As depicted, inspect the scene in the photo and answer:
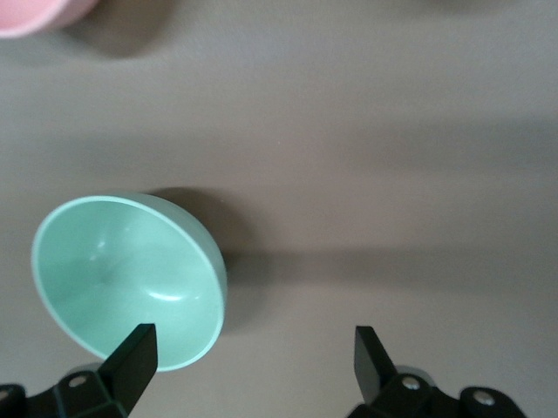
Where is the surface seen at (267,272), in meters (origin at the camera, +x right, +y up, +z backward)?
(-0.011, -0.047, -0.259)

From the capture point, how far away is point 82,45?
227 mm

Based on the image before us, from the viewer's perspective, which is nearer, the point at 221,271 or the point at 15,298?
the point at 221,271

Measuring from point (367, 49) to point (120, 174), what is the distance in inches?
7.61

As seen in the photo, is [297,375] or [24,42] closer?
[24,42]

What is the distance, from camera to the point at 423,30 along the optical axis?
0.195 meters

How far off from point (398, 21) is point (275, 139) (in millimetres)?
101

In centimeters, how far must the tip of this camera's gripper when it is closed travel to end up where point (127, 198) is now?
10.7

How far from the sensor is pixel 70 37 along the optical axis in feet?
0.744

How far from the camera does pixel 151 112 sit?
0.773 ft

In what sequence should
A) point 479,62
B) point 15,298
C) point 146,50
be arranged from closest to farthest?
point 479,62
point 146,50
point 15,298

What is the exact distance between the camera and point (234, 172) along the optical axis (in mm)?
240

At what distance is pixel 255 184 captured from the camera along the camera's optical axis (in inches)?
9.44

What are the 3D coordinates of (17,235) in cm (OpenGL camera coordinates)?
(-22.7, -2.2, -28.7)

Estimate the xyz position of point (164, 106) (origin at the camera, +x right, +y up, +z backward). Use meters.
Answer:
(-0.081, 0.072, -0.233)

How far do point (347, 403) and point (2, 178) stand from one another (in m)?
0.341

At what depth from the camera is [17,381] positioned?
1.112 ft

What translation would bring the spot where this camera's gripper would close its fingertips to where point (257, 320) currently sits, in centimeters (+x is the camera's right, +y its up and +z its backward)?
(-0.9, -3.0, -11.0)

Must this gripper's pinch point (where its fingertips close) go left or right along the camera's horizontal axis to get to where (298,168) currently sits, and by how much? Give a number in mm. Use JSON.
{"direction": "right", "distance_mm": 23}

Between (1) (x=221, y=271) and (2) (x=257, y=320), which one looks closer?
(1) (x=221, y=271)

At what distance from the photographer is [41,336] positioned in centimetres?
31.8

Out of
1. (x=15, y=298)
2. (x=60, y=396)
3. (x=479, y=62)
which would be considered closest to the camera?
(x=60, y=396)

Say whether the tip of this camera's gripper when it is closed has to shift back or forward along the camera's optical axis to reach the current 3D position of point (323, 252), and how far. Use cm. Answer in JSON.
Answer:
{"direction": "forward", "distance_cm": 8.3}

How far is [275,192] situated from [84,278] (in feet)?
0.517

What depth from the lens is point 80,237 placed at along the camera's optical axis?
0.790 feet

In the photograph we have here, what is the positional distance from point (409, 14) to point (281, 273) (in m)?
0.189

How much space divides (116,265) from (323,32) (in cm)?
22.4
